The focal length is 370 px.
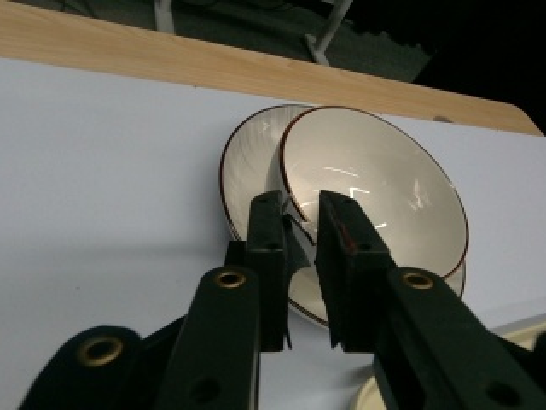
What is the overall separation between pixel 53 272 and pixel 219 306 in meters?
0.15

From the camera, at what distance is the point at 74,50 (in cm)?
29.1

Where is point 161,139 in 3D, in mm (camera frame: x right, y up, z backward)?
(-76, 45, -249)

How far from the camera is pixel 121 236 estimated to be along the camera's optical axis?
0.20 metres

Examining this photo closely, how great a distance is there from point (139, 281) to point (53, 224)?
53mm

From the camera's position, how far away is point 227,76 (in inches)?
13.97

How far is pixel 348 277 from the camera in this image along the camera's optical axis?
0.08 m

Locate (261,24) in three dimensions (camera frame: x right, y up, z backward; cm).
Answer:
(-5.1, 80.1, -163.4)

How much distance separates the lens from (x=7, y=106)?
21.6 centimetres

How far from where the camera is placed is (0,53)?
261 mm

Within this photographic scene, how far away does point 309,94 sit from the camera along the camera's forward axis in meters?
0.39

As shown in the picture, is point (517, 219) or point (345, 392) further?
point (517, 219)

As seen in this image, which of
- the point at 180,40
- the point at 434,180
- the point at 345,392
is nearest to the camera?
the point at 345,392

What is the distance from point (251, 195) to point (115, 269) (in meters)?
0.09

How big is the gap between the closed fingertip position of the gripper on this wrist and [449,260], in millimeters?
120

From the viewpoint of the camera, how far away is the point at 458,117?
50.6 cm

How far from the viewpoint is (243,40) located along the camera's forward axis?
1497 mm

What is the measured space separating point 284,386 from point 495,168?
0.37 meters

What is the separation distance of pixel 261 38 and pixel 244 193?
1.52 meters

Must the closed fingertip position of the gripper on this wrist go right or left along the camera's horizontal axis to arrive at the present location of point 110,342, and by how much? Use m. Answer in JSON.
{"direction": "left", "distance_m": 0.033}

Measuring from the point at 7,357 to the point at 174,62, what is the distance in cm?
26.8

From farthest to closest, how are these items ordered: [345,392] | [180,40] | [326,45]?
[326,45] > [180,40] > [345,392]

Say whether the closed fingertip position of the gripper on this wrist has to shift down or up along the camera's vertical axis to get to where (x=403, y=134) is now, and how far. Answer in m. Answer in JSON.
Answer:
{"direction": "up", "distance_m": 0.051}

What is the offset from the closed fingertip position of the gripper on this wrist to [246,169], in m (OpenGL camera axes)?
(-0.024, 0.028, -0.118)

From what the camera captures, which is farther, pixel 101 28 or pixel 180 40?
pixel 180 40

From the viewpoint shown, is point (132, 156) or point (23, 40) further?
point (23, 40)

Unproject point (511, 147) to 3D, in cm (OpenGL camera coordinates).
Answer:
(30.1, 7.2, -47.2)
